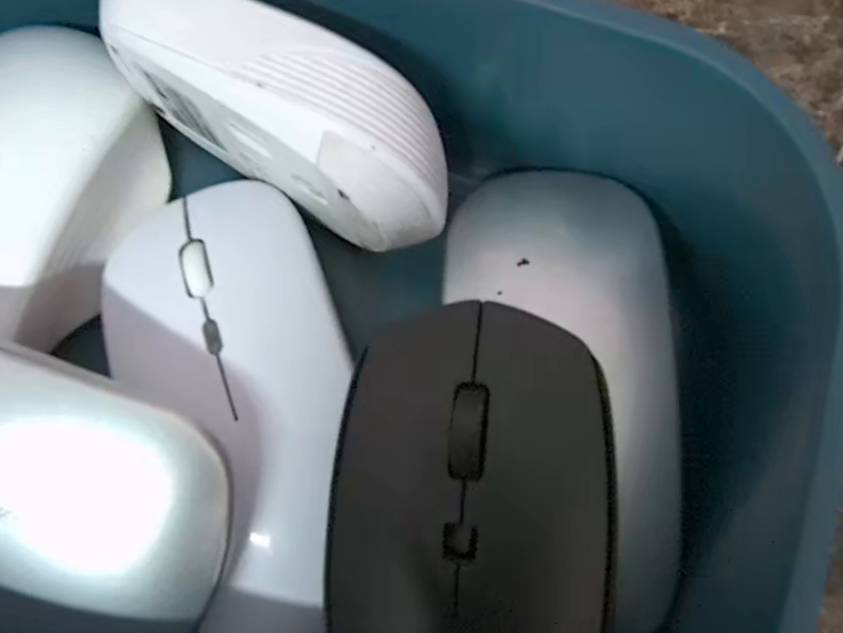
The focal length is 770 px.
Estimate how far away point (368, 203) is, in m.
0.174
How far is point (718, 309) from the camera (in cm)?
19.2
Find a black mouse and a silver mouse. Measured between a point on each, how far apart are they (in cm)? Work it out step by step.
Black mouse: at (469, 584), depth: about 14.4 cm
Silver mouse: at (34, 498), depth: about 16.0 cm
Offset across the image: about 9.0 cm
Depth offset = 16.0 - 14.4 = 1.6 cm
Straight-line distance = sqrt(offset across the image^2 + depth offset^2) = sqrt(9.0^2 + 1.6^2) = 9.1 cm
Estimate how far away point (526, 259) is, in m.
0.190
